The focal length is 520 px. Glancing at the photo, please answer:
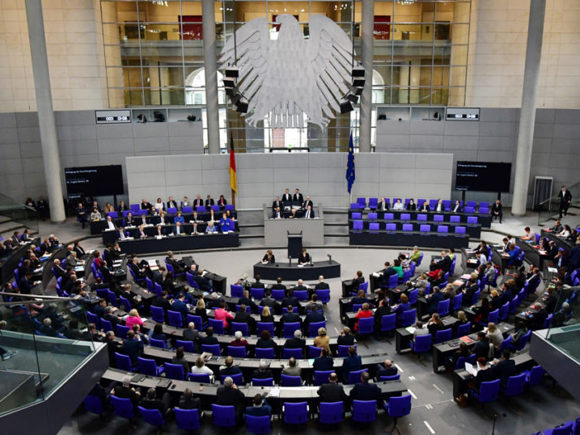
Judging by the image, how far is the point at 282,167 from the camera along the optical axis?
859 inches

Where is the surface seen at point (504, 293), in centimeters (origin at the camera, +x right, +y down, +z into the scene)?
(505, 178, 1232)

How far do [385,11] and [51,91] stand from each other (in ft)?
50.5

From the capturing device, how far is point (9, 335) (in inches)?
248

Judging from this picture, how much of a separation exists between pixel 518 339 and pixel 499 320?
2032 mm

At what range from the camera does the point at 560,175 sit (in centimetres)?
2293

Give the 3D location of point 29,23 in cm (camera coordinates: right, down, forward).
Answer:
(-968, -720, 1955)

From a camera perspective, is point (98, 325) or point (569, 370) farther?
point (98, 325)

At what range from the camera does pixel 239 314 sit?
447 inches

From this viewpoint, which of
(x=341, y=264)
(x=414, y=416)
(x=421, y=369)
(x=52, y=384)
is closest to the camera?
(x=52, y=384)

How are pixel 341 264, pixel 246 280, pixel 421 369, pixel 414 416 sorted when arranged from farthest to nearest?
pixel 341 264 > pixel 246 280 > pixel 421 369 > pixel 414 416

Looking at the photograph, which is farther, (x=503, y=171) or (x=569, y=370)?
(x=503, y=171)

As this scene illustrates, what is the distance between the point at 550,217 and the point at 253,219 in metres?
11.9

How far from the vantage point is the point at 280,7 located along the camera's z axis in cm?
2419

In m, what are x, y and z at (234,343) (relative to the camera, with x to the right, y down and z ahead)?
(-1.07, 2.44, 10.18)

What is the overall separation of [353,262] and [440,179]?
6.50m

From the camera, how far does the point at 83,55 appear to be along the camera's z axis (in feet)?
76.8

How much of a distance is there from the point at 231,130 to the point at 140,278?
10.3m

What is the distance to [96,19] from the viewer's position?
2331 centimetres

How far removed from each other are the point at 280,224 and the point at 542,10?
42.5 ft

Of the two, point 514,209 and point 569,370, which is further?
point 514,209

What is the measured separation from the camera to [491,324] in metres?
9.76

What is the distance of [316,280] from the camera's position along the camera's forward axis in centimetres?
1566
